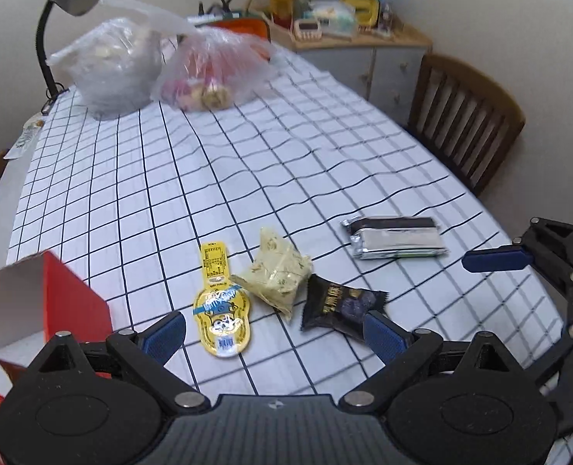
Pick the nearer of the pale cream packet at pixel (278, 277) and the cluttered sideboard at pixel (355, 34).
pale cream packet
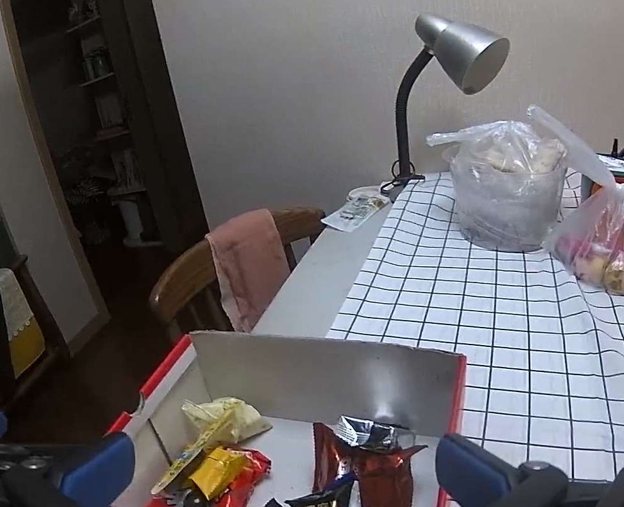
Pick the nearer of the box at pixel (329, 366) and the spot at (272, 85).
box at pixel (329, 366)
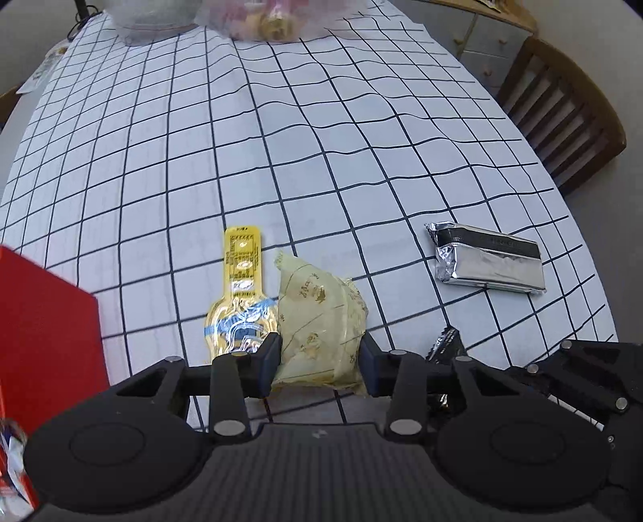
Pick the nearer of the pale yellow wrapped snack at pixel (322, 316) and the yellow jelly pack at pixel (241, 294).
pale yellow wrapped snack
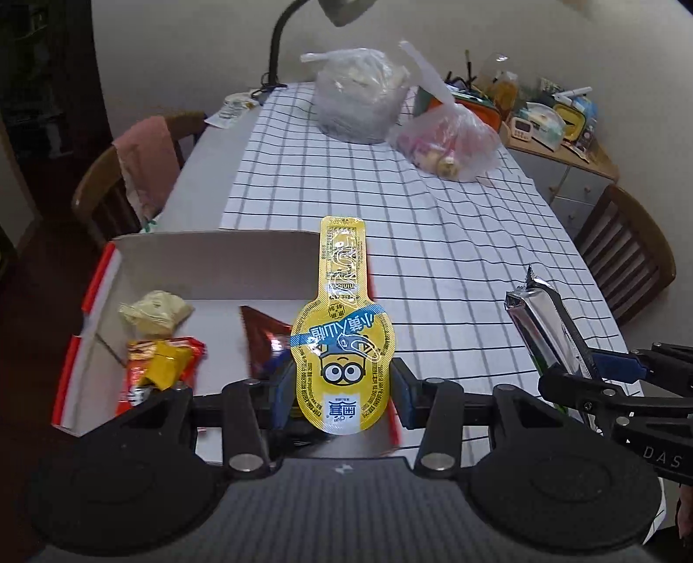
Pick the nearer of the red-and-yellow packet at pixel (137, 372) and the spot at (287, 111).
red-and-yellow packet at pixel (137, 372)
